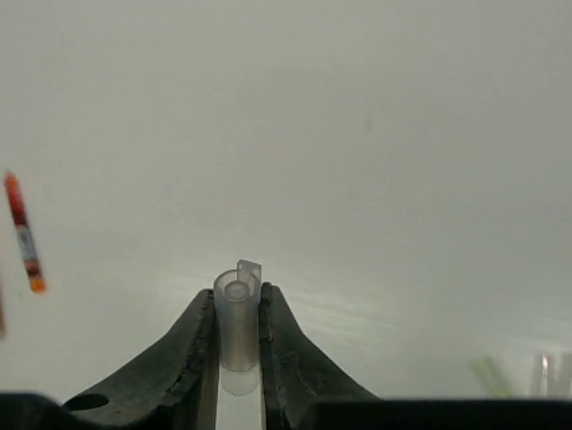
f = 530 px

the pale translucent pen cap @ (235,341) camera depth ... 5.5 inches
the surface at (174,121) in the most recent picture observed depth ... 16.2 inches
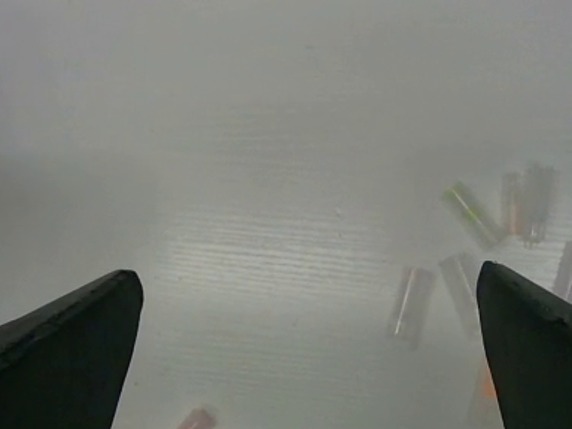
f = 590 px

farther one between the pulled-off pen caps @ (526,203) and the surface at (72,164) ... the surface at (72,164)
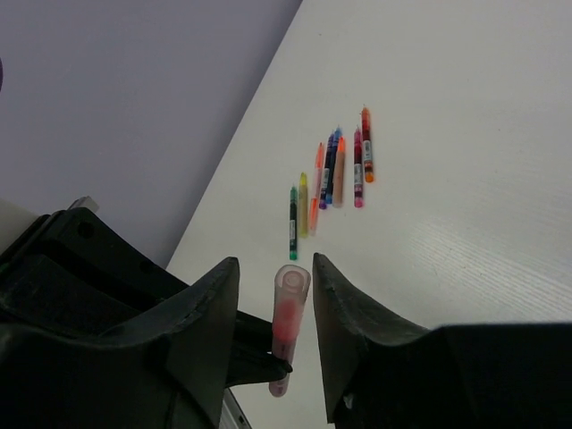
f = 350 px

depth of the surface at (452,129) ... 14.8 inches
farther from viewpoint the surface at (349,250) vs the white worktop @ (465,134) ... the surface at (349,250)
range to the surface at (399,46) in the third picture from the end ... 14.4 inches
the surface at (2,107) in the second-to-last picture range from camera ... 16.7 inches
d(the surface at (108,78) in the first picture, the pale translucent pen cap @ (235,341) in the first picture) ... 14.6 inches
